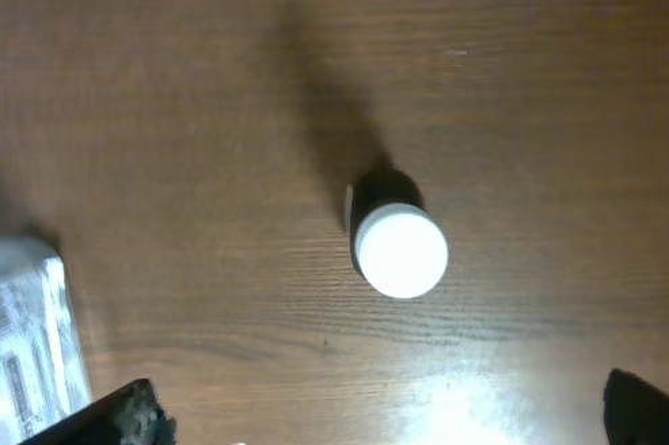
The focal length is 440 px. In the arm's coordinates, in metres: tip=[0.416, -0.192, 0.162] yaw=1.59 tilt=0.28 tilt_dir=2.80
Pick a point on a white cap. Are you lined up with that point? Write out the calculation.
White cap: at (402, 251)
Where the gripper would land: (336, 253)
Gap right in the picture ≈ 0.018 m
Gap up in the picture ≈ 0.023 m
Picture right, in the arm's axes = (cos(yaw), sin(yaw)) = (cos(1.59), sin(1.59)) = (-0.019, 1.000)
Picture up, in the arm's axes = (-sin(yaw), cos(yaw)) = (-1.000, -0.019)
Move = gap right * picture right + gap up * picture up = 0.018 * (-0.019, 1.000) + 0.023 * (-1.000, -0.019) = (-0.023, 0.018) m
Goal = tip + move = (0.416, -0.192) + (-0.023, 0.018) = (0.393, -0.174) m
Distance to move = sqrt((-0.023)^2 + 0.018^2) = 0.029 m
Lined up (within 0.02 m)? 0.029 >= 0.02, so no
